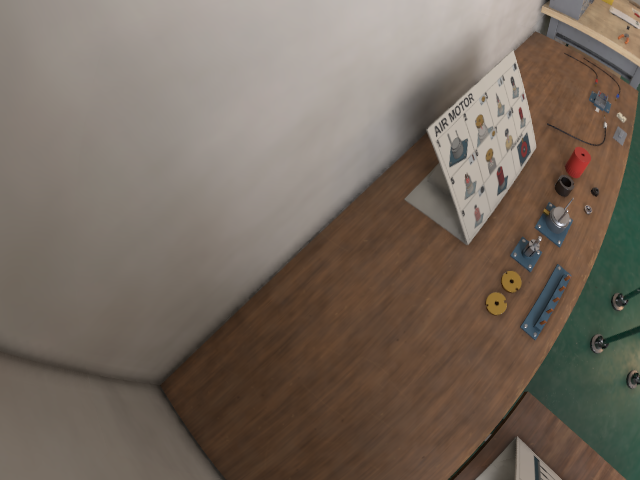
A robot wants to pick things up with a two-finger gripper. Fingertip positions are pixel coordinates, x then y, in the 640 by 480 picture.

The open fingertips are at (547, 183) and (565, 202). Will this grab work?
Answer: No

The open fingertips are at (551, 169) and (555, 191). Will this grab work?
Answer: No

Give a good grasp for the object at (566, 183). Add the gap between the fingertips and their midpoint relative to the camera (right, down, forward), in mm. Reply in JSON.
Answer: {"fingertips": [[553, 179], [572, 196]], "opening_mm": 71, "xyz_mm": [659, -141, 664]}

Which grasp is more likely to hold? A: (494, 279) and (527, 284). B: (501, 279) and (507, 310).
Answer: A

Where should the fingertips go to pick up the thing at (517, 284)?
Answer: [[500, 270], [521, 294]]

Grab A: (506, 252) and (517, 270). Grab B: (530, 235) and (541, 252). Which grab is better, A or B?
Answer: B

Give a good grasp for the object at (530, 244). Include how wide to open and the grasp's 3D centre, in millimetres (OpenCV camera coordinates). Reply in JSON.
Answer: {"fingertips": [[526, 236], [543, 251]], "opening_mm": 53, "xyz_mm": [472, 9, 574]}

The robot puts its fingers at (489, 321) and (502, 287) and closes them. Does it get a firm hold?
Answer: No

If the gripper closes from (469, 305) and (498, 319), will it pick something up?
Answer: No

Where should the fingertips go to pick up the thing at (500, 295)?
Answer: [[480, 297], [511, 310]]

